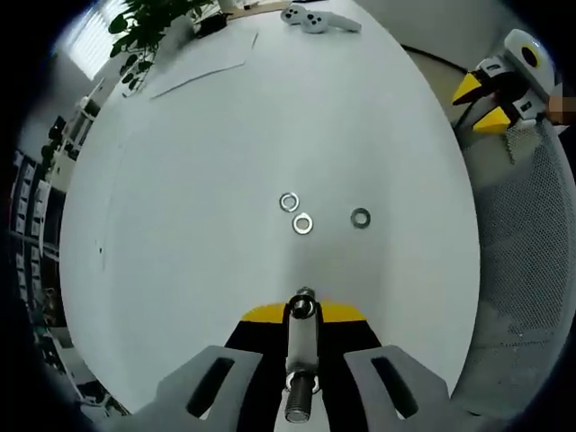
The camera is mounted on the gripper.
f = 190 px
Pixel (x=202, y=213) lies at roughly 19.1 cm from the camera.
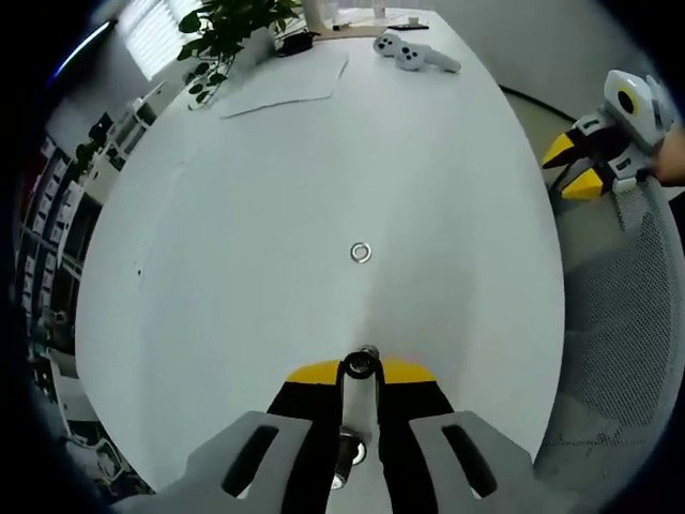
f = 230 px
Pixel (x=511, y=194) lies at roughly 21.0 cm from the camera.
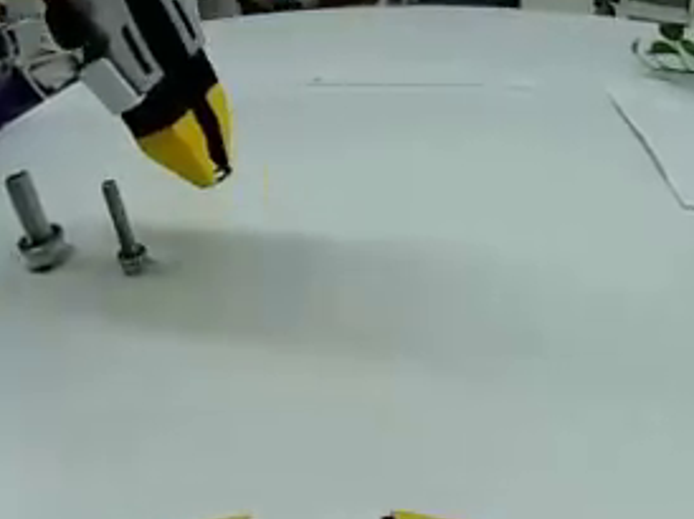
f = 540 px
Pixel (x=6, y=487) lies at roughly 18.7 cm from the camera.
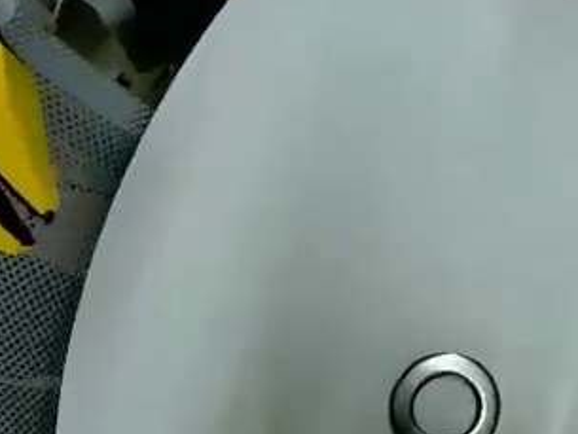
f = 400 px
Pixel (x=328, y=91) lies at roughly 17.0 cm from the camera.
